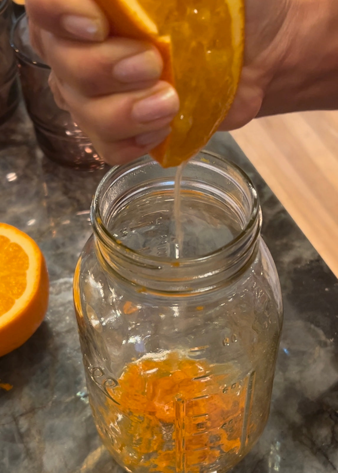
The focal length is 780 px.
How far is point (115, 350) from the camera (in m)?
0.356
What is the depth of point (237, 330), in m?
0.357
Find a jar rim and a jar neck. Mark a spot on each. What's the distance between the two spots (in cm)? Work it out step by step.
Jar rim: at (167, 260), depth: about 30.7 cm
Jar neck: at (171, 268), depth: about 30.8 cm
Gap in the image plane: about 0.4 cm
Depth gap = 30.8 - 30.7 = 0.1 cm
Distance = sqrt(gap in the image plane^2 + depth gap^2) = sqrt(0.4^2 + 0.1^2) = 0.4 cm
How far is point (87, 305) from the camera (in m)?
0.358
